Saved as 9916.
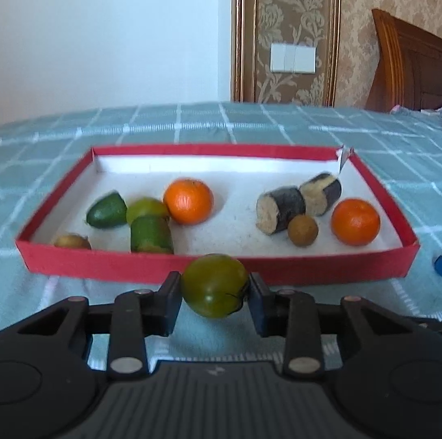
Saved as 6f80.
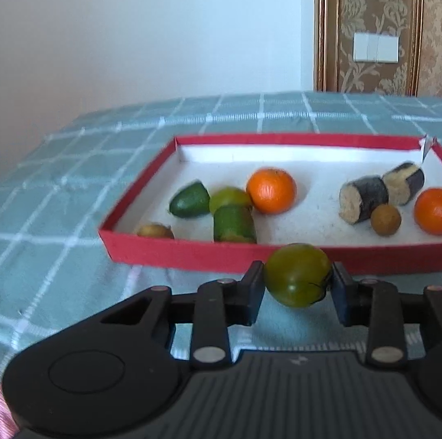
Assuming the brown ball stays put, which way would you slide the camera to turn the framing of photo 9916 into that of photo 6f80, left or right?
left
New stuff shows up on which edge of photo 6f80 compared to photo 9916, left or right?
left
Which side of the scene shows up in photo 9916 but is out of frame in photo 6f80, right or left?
right
